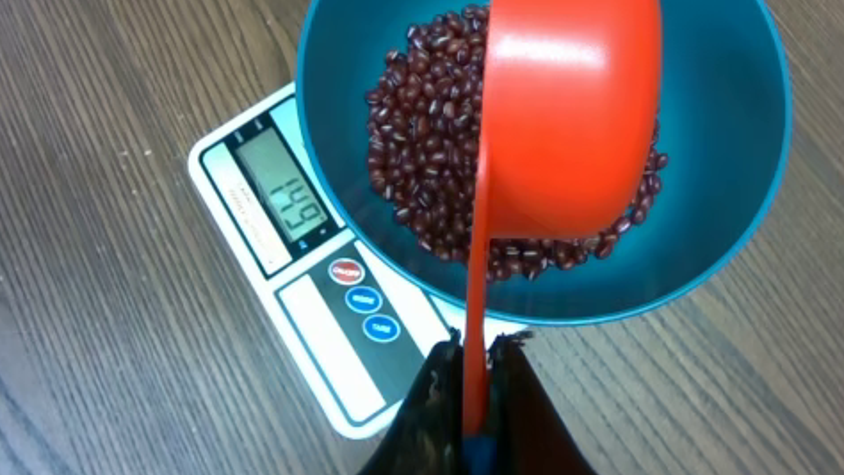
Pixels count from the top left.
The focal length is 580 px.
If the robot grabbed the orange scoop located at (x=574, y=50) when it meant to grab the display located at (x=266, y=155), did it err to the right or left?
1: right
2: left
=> 1
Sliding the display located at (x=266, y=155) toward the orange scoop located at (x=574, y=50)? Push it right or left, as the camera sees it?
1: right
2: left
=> 1
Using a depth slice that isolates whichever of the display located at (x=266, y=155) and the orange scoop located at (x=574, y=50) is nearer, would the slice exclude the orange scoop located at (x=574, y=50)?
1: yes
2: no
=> 2
